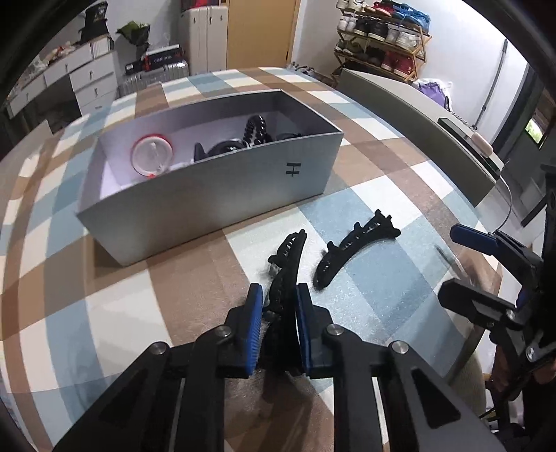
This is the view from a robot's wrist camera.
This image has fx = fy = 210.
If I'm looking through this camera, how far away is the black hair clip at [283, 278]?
126 mm.
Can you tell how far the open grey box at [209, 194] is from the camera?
122 mm.
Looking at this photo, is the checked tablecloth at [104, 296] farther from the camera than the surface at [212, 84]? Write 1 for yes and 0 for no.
0
